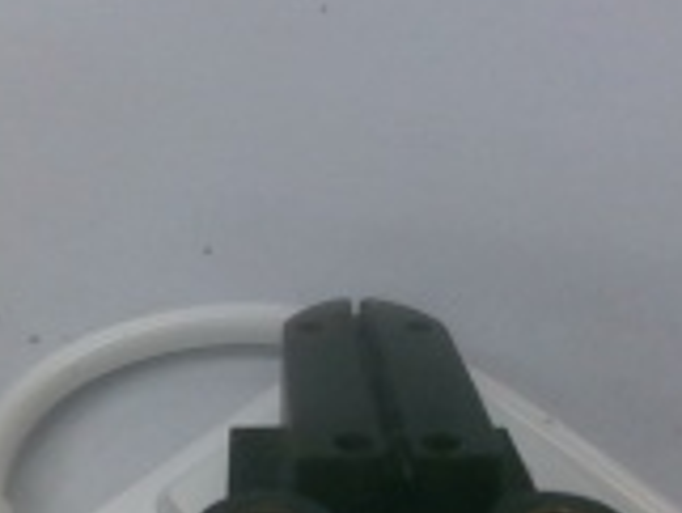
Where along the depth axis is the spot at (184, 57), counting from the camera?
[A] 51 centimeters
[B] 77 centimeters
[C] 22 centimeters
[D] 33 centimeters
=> C
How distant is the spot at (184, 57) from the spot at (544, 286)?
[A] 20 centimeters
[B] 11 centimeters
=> B
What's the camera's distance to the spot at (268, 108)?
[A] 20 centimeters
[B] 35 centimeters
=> A
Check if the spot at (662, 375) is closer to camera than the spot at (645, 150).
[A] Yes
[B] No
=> A
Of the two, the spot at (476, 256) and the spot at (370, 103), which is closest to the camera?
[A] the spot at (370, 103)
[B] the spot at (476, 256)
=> B
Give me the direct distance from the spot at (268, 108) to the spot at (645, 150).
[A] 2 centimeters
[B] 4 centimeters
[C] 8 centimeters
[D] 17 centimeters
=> C
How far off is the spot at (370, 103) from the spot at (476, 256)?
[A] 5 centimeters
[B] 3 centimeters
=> A
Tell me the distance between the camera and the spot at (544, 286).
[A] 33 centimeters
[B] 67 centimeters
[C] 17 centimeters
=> C
